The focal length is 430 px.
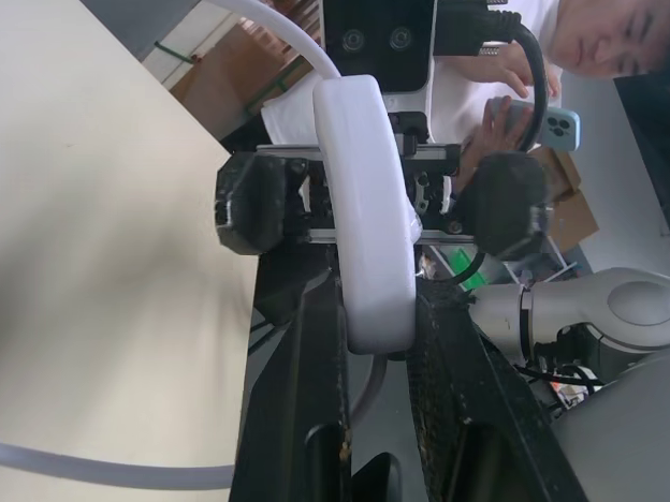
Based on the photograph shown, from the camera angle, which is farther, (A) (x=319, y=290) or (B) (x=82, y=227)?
(B) (x=82, y=227)

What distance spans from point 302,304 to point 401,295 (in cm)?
1.9

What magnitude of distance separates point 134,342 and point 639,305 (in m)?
0.358

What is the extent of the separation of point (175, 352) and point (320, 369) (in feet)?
0.962

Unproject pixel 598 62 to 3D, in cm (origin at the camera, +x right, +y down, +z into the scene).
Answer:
(45.4, -32.6, 72.2)

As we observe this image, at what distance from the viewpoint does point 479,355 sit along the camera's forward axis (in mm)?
67

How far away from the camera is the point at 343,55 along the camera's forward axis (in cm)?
16.9

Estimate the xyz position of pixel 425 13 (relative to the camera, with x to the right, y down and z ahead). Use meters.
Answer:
(0.034, -0.089, 0.157)

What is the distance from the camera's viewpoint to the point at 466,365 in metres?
0.066

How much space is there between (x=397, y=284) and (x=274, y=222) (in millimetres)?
71

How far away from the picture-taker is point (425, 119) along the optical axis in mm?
171

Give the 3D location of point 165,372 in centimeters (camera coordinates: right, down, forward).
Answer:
(-12.4, 8.9, 30.7)

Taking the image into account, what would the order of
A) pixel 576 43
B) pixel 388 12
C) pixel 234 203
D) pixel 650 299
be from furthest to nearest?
pixel 576 43 → pixel 650 299 → pixel 388 12 → pixel 234 203

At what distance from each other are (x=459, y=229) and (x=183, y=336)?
0.843 ft

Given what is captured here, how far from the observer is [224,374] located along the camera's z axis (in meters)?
0.358

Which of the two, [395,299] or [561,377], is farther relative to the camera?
[561,377]

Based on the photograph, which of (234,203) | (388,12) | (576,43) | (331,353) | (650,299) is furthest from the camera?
(576,43)

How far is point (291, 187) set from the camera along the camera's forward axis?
15.8 cm

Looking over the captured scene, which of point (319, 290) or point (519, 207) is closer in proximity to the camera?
point (319, 290)

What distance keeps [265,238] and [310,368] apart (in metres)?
0.080

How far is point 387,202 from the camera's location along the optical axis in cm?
8.2

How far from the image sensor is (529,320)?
1.088ft

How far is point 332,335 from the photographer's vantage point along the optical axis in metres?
0.071
